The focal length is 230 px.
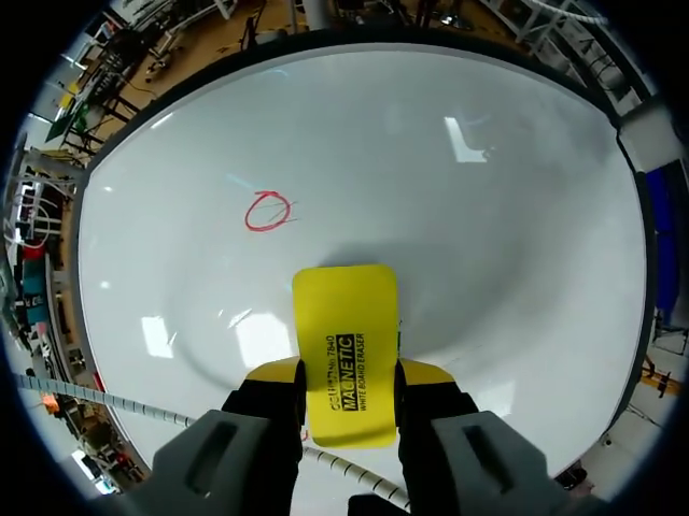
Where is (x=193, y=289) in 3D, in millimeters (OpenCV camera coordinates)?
(-114, 19, 136)

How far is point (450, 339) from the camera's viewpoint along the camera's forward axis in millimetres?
125

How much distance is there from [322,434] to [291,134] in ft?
0.589

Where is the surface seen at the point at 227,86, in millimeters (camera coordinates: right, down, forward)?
(-111, -161, 136)

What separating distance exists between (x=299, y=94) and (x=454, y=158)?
4.74 inches

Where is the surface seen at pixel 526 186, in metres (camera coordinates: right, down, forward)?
(0.129, -0.056, 0.121)

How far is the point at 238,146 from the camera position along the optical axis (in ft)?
0.440

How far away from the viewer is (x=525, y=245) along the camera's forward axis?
4.78 inches

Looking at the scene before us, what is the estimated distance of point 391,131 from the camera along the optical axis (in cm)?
12.7

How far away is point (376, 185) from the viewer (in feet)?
0.420

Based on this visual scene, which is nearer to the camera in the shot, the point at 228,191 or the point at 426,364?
the point at 426,364

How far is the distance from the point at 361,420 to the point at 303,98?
0.204 m

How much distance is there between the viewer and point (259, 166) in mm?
133

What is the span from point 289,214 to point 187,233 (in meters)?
0.084

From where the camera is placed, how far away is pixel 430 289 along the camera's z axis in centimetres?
12.6

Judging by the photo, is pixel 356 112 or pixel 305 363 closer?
pixel 305 363

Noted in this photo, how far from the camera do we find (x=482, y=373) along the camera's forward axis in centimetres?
12.3

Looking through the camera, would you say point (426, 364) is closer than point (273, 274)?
Yes

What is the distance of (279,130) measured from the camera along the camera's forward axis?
0.132m

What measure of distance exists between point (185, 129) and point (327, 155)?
147mm

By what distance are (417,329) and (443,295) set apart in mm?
25
